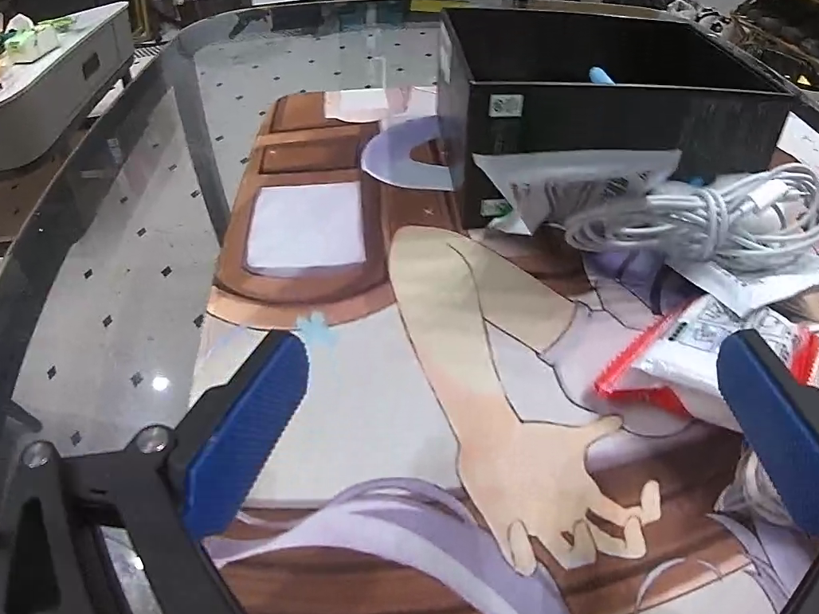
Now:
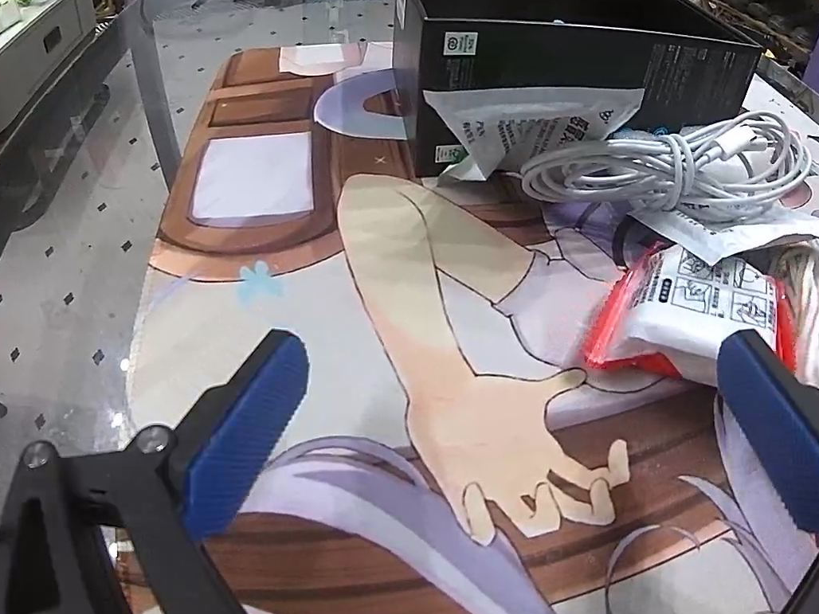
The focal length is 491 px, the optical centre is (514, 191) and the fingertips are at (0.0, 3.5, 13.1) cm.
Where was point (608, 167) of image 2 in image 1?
[646, 221]
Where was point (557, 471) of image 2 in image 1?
[594, 509]
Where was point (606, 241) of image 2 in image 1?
[644, 290]
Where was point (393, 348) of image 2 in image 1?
[444, 396]
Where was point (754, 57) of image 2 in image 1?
[788, 102]
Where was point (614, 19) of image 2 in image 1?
[651, 71]
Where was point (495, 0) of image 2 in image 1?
[537, 57]
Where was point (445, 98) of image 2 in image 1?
[493, 161]
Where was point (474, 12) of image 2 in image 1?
[518, 73]
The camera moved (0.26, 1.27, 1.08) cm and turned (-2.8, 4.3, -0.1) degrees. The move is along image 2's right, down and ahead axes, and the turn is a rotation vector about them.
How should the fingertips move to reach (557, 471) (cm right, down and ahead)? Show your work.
Match in image 1: (594, 509)
Lens distortion: too large to triangulate
Depth by eye ~ 12.3 cm
Right of the camera ~ 1.2 cm
Down from the camera ~ 8.0 cm
From the fingertips = (right, down, depth) - fingertips = (1.2, 8.0, 12.3) - (0.0, 3.5, 13.1) = (1.2, 4.5, -0.8) cm
Would closing now pinch that exact spot? no
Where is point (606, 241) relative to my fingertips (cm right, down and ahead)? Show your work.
Match in image 1: (644, 290)
Lens distortion: too large to triangulate
Depth by eye ~ 20.4 cm
Right of the camera = (x - centre x) * depth / focal length = (606 - 514) * 20.4 / 491 = 3.8 cm
Down from the camera = (y - centre y) * depth / focal length = (241 - 191) * 20.4 / 491 = 2.1 cm
From the fingertips = (right, down, depth) - fingertips = (3.8, 2.1, 20.4) - (0.0, 3.5, 13.1) = (3.8, -1.4, 7.3) cm
Would closing now pinch that exact spot? no
